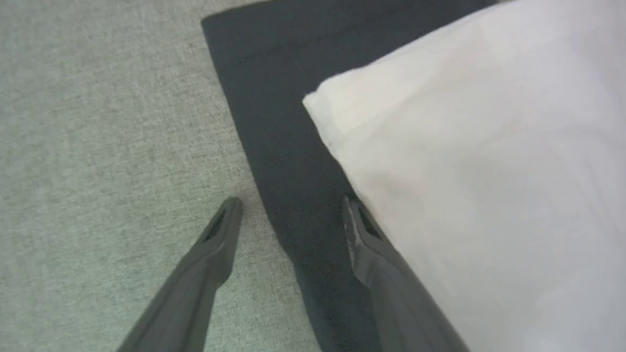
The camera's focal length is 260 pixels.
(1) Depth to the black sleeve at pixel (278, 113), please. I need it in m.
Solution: approx. 0.102 m
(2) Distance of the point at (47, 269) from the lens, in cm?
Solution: approx. 10.2 cm
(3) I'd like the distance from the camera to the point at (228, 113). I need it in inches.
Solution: approx. 4.1 in
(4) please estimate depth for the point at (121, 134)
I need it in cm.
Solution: approx. 10.2 cm
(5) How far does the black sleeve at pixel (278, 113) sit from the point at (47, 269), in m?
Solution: approx. 0.115 m
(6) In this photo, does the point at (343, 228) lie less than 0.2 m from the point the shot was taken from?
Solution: yes
